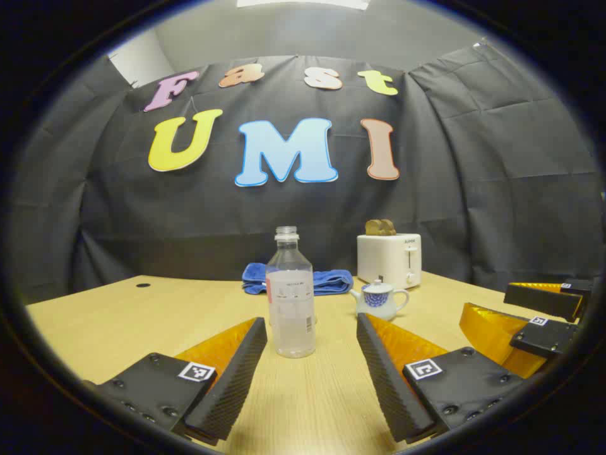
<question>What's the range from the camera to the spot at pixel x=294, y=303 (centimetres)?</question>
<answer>~24.4 cm.</answer>
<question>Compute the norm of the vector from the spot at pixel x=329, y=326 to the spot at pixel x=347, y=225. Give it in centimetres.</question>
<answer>~43.2 cm.</answer>
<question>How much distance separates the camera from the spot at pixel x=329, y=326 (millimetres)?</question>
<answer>~348 mm.</answer>
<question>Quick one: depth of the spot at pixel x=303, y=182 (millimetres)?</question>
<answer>~697 mm.</answer>
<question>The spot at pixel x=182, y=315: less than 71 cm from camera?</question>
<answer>Yes.</answer>
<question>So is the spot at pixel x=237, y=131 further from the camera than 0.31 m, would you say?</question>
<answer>Yes.</answer>
